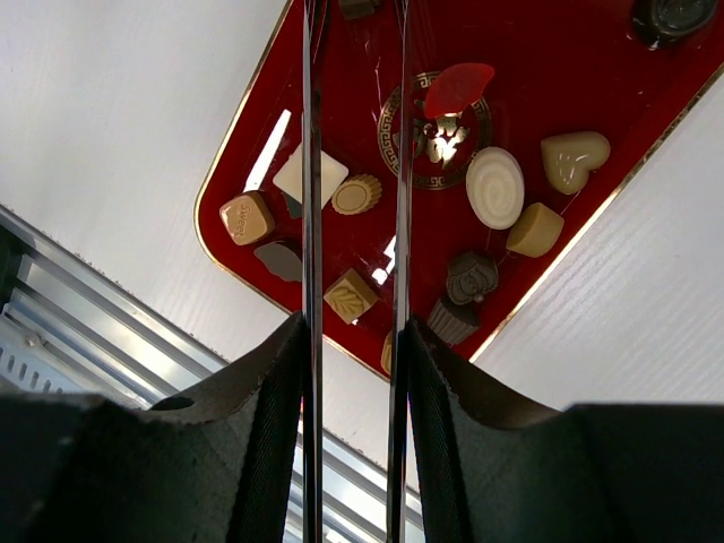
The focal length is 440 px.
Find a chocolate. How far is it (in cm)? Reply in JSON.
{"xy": [471, 272], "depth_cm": 21.5}
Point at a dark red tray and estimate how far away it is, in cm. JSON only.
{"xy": [571, 62], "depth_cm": 19.3}
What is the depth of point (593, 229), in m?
0.213
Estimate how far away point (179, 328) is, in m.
0.287
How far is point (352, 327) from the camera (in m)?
0.245
